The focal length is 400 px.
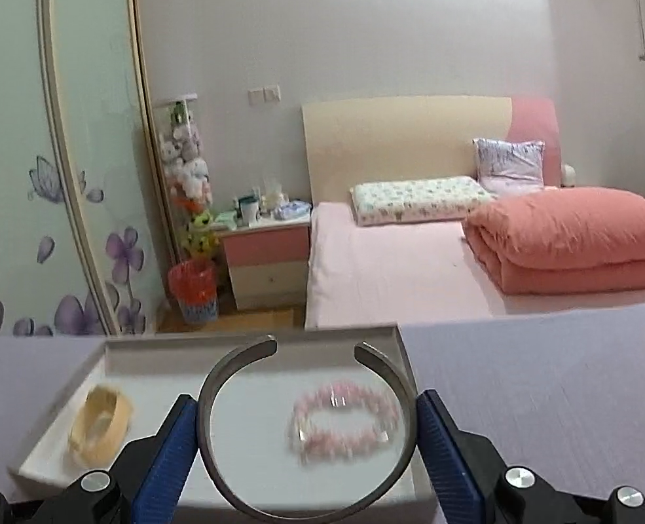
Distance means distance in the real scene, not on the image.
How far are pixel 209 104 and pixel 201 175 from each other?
1.423ft

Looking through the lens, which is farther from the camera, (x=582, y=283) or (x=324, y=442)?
(x=582, y=283)

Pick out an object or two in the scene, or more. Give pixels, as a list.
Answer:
- open grey cuff (310, 517)

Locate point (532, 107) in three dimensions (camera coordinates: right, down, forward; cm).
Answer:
(122.2, -92.3, 201.9)

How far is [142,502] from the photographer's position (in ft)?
0.216

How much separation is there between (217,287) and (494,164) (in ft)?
5.532

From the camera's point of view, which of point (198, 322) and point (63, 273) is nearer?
point (63, 273)

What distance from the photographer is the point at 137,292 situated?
6.252ft

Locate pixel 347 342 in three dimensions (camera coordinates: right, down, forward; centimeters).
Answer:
(2.5, 7.9, 39.6)

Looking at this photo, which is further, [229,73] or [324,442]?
[229,73]

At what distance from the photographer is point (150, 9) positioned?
75.45 inches

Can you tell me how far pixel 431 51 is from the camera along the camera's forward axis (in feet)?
6.560

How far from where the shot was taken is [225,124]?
7.110 ft

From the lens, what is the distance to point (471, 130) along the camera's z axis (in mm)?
2081

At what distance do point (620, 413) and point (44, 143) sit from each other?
5.789 feet

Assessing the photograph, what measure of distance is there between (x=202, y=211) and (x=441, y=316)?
1.541 meters

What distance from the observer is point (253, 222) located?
206.5 centimetres

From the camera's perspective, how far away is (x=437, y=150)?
2122 mm
